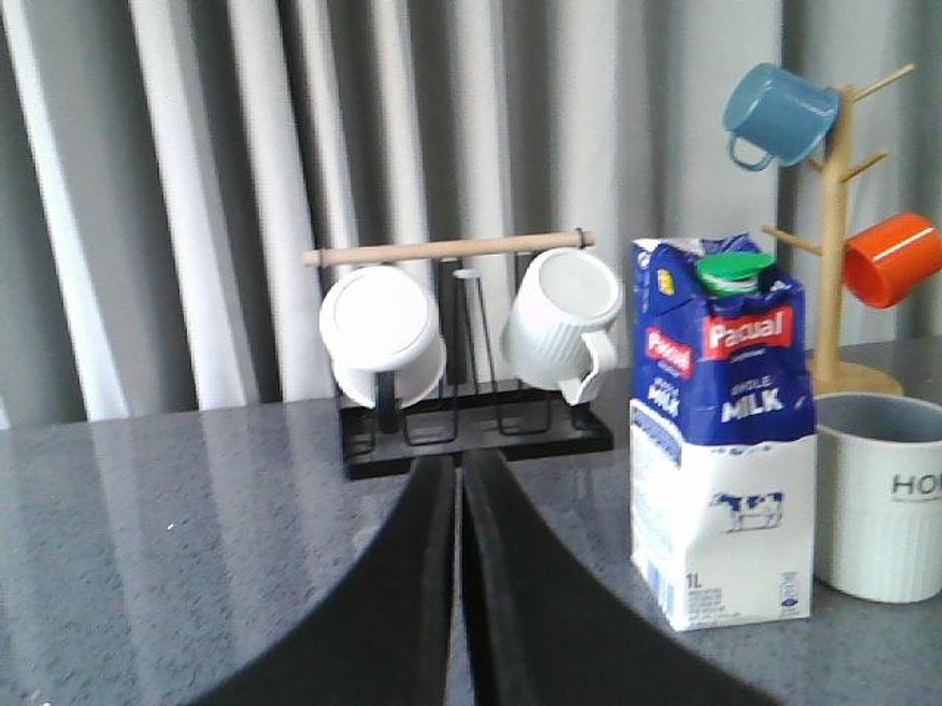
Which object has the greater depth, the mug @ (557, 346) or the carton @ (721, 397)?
The mug is further.
